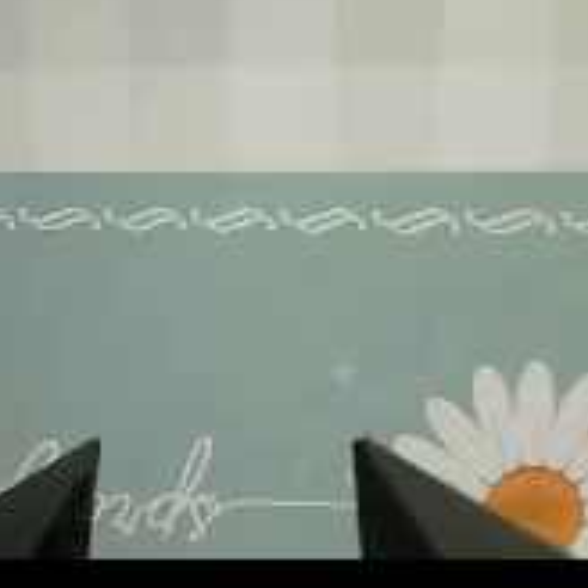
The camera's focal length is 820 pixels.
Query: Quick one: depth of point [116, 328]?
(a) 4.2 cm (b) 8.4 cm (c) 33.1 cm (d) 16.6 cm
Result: c
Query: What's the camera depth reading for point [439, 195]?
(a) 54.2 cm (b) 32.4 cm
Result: b
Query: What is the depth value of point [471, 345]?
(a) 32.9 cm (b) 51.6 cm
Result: a
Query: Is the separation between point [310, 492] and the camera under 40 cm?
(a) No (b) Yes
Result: b
